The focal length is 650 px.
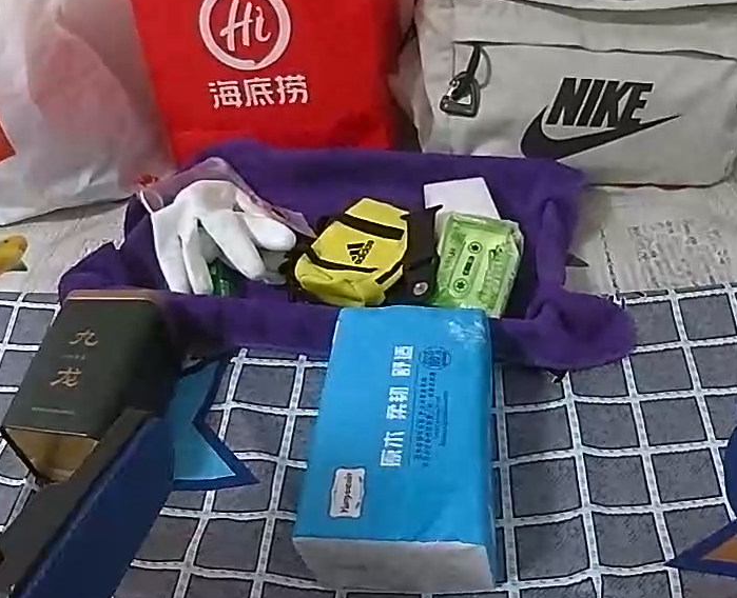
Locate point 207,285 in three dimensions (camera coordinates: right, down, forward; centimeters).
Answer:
(-11.6, -0.8, 45.8)

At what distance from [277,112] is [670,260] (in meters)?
0.366

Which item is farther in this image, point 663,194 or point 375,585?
point 663,194

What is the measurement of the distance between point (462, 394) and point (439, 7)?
0.364 meters

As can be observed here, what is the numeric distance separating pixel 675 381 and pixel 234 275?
1.084ft

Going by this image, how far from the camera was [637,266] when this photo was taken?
46.9 cm

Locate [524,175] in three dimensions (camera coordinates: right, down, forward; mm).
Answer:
(130, -103, 525)

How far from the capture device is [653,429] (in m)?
0.356

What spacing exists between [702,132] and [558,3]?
17.4cm

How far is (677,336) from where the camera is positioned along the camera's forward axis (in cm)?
39.9

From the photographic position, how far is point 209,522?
351 mm

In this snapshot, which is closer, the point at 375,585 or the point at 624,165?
the point at 375,585

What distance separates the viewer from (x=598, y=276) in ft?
1.535

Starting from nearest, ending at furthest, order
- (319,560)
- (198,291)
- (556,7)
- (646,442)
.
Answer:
(319,560)
(646,442)
(198,291)
(556,7)

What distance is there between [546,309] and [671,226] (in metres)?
0.186

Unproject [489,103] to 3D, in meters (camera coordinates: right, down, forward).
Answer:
(0.102, -0.166, 0.527)

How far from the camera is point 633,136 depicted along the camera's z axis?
1.691 ft

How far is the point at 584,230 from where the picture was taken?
510mm

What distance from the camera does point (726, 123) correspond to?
50.7 cm

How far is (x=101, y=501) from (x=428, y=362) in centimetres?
26.6

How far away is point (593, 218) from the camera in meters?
0.520

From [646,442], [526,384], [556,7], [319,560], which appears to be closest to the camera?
[319,560]

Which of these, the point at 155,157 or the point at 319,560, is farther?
the point at 155,157
